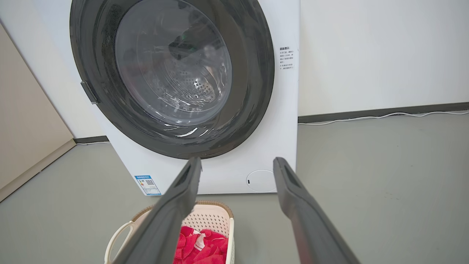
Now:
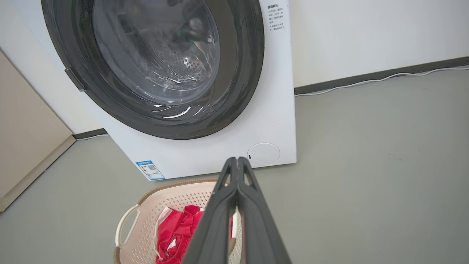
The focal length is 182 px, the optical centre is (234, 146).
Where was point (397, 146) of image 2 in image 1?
[395, 186]
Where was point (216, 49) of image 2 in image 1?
[228, 77]
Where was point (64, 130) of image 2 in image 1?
[66, 133]
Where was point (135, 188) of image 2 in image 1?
[130, 201]
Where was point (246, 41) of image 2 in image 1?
[256, 75]
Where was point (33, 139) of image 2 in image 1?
[34, 139]
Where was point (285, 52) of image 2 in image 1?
[292, 88]
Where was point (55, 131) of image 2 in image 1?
[57, 133]
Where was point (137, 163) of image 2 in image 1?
[135, 177]
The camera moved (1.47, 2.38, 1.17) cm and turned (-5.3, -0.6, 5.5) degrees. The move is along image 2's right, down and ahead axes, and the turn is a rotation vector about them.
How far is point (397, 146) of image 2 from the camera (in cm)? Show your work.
Same point in image 1: (395, 186)
Lens distortion: small
Corrected for the turn = (395, 186) rotated by (5.3, 0.6, -5.5) degrees = (399, 153)
Parallax in y = 153 - 146 = 7 px, too small to triangulate
Depth ≈ 58.6 cm
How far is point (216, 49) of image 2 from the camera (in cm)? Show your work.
Same point in image 1: (228, 77)
Lens distortion: small
Corrected for the turn = (228, 77) rotated by (5.3, 0.6, -5.5) degrees = (222, 58)
Parallax in y = 58 - 49 = 9 px, too small to triangulate
Depth ≈ 45.9 cm
